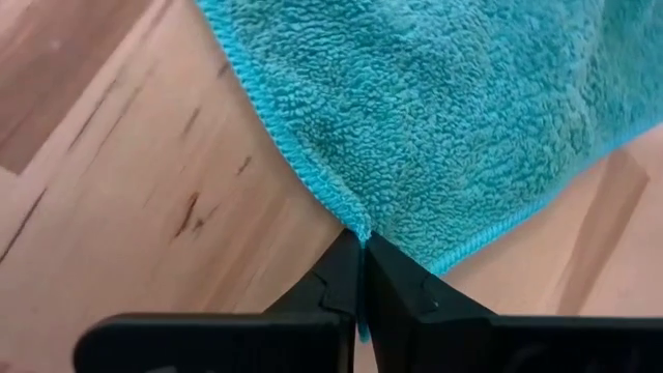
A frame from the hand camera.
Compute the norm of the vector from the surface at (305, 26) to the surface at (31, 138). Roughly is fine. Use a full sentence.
The surface at (31, 138) lies at a distance from the surface at (305, 26) of about 0.07 m.
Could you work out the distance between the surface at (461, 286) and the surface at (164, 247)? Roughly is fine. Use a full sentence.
The surface at (461, 286) and the surface at (164, 247) sit about 0.10 m from each other.
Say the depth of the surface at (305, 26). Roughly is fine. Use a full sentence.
By my estimate, the surface at (305, 26) is 0.09 m from the camera.
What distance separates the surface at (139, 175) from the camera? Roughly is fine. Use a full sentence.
From where the picture was taken, the surface at (139, 175) is about 0.08 m away.
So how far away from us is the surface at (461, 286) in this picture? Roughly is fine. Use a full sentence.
Looking through the camera, the surface at (461, 286) is about 0.12 m away.
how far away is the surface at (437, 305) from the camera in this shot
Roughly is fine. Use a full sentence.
The range from the camera to the surface at (437, 305) is 0.06 m.
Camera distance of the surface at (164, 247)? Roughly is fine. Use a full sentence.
The z-distance from the camera to the surface at (164, 247) is 0.08 m.
